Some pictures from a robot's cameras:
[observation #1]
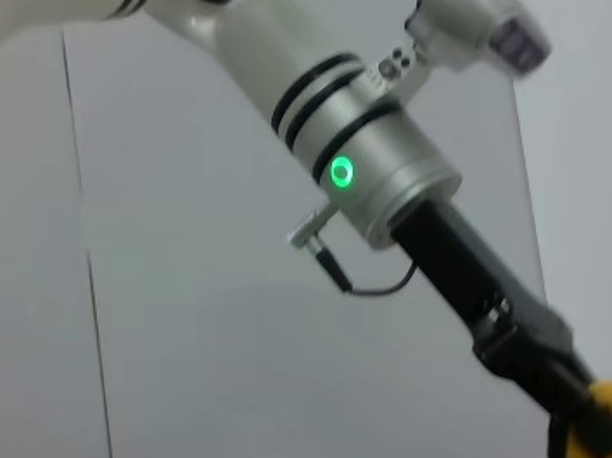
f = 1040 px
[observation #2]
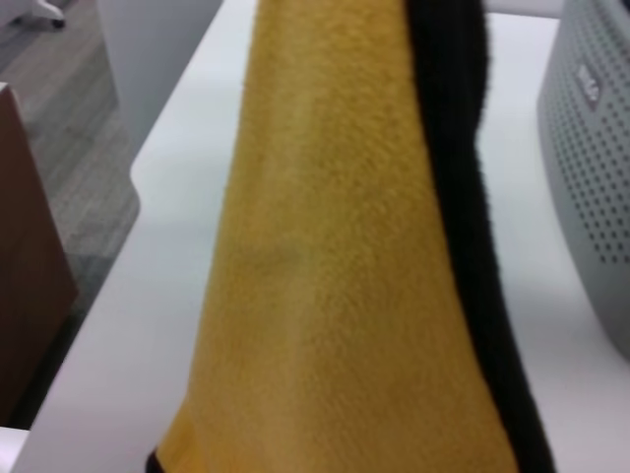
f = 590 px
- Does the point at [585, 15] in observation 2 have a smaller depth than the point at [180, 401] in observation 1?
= Yes
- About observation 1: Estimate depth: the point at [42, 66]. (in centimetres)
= 83.9
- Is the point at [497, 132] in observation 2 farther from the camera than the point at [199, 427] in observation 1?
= No
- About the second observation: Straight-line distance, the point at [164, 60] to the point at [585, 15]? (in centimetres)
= 58.0
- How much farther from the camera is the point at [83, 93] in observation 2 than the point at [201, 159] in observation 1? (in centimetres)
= 116.4
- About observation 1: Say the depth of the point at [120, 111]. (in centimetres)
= 85.0
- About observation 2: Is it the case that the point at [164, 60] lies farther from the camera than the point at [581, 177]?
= Yes
